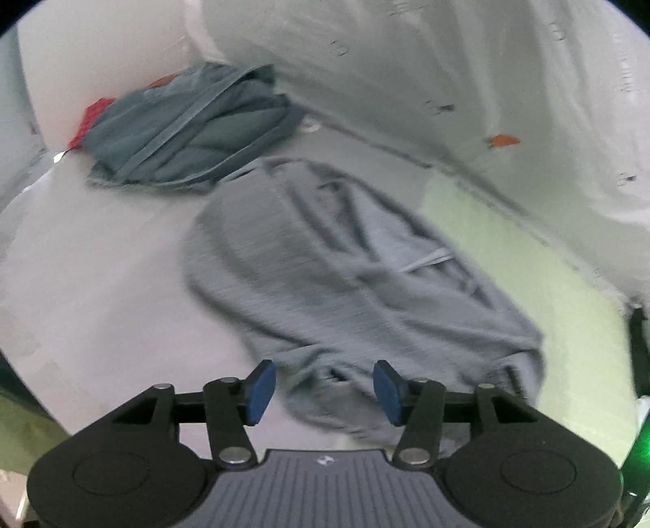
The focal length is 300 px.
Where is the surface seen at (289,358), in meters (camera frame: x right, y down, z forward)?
(-0.034, 0.057, 0.270)

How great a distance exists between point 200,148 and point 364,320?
11.68 inches

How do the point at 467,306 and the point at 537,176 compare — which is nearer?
the point at 467,306

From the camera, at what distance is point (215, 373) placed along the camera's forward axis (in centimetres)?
25.0

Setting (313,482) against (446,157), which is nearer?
(313,482)

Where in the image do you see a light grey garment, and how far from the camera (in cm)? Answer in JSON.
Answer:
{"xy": [337, 276], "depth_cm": 29.7}

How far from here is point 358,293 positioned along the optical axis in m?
0.299

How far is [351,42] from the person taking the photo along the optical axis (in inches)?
14.66

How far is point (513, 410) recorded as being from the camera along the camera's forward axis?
76mm

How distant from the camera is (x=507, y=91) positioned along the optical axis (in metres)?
0.336

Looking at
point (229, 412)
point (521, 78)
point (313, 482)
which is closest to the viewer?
point (313, 482)

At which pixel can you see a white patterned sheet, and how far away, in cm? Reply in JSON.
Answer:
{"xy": [467, 81], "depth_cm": 35.4}

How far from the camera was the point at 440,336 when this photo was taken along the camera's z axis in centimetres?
32.2

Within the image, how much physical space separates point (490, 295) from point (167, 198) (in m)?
0.443

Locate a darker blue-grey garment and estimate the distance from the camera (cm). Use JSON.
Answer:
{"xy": [191, 130], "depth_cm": 33.0}

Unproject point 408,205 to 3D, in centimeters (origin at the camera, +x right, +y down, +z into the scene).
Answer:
(11.9, -13.1, 43.2)

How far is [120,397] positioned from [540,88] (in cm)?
64.5

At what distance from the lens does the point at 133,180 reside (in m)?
0.324

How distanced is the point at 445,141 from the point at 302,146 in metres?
0.251

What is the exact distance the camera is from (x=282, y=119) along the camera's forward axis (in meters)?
0.417
